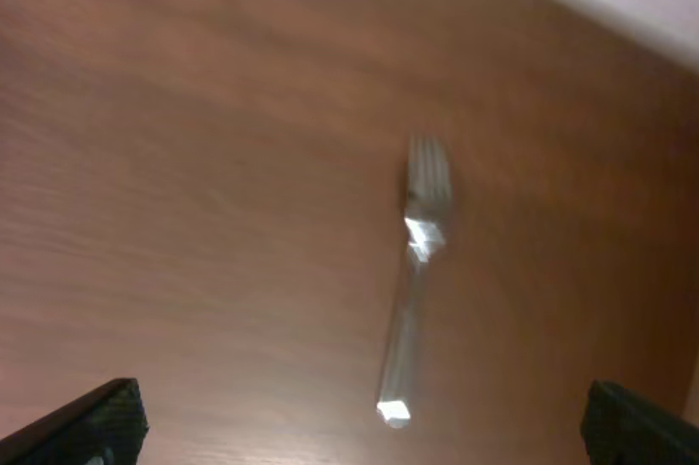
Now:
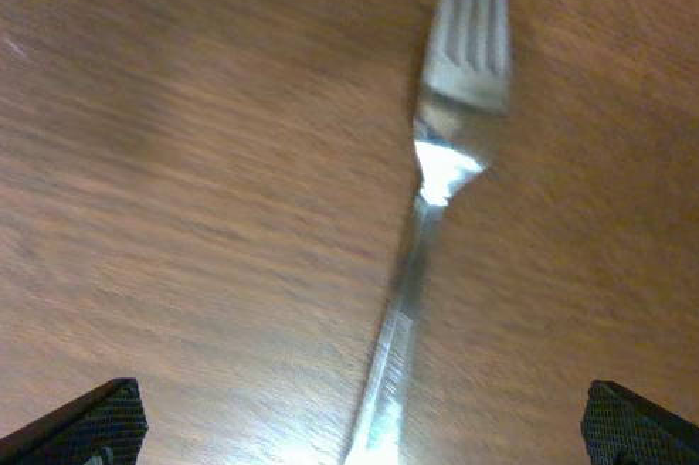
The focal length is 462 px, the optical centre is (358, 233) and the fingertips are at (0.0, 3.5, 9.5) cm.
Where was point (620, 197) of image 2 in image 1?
[516, 247]
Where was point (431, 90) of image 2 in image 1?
[414, 193]
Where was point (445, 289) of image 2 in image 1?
[432, 308]
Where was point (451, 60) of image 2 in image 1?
[421, 179]
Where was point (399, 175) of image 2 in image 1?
[398, 237]
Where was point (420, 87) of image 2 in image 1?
[407, 192]
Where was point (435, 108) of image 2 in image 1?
[415, 201]
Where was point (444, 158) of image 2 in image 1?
[421, 225]
